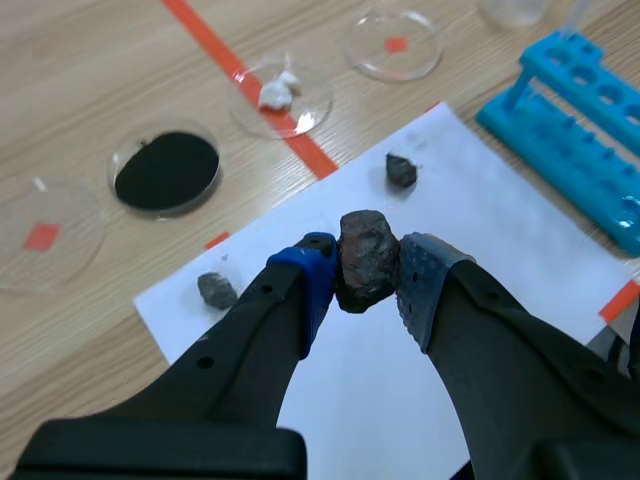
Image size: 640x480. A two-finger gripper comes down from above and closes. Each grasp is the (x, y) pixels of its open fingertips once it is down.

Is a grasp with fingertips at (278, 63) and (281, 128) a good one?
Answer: Yes

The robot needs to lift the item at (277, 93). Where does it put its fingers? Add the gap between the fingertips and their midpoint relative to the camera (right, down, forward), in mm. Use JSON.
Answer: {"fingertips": [[262, 84], [301, 110]], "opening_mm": 46, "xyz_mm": [-36, -129, 337]}

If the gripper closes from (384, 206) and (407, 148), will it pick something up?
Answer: Yes

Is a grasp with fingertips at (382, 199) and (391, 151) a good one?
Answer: Yes

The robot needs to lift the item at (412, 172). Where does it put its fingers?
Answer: [[368, 167], [428, 185]]

